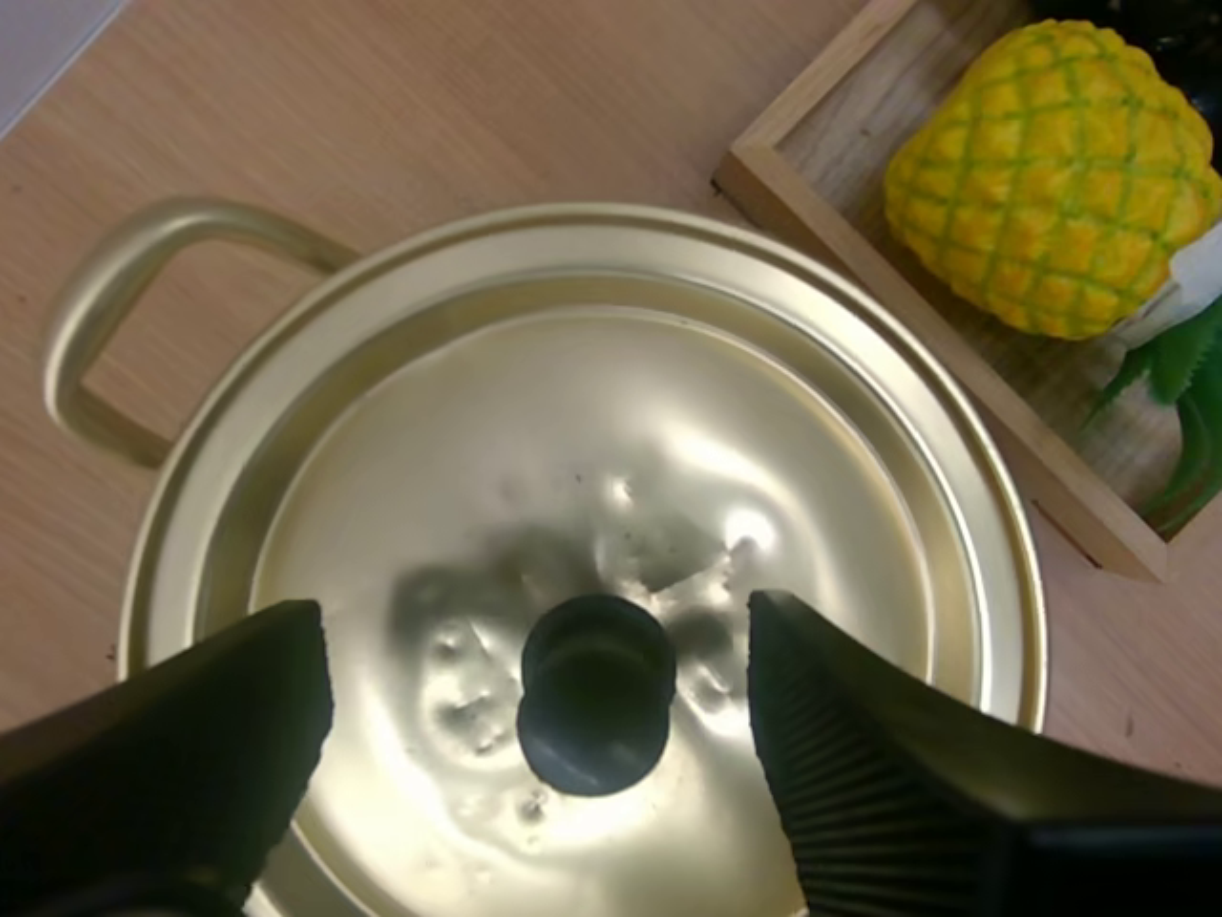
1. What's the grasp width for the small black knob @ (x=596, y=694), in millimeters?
23 millimeters.
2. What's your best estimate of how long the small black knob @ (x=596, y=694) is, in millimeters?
34 millimeters.
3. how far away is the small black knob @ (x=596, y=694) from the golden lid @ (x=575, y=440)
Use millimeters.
48 millimeters.
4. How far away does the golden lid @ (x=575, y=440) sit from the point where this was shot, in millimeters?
139 millimeters.
